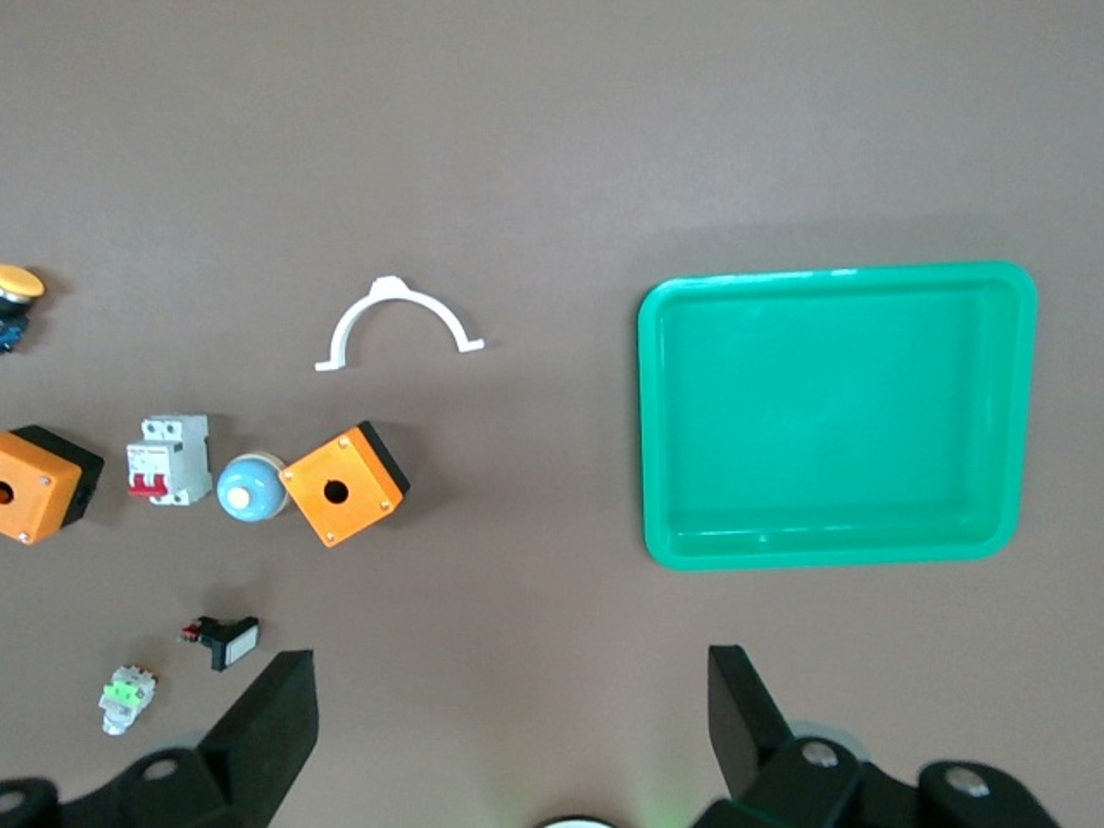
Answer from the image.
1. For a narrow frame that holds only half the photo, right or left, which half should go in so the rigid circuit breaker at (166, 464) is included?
Left
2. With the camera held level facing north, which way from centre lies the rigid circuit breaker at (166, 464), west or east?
West
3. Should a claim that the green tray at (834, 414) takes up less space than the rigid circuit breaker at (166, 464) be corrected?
Yes
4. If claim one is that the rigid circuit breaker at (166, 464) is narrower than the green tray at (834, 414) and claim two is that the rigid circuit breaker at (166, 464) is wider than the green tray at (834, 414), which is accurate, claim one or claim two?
Claim one
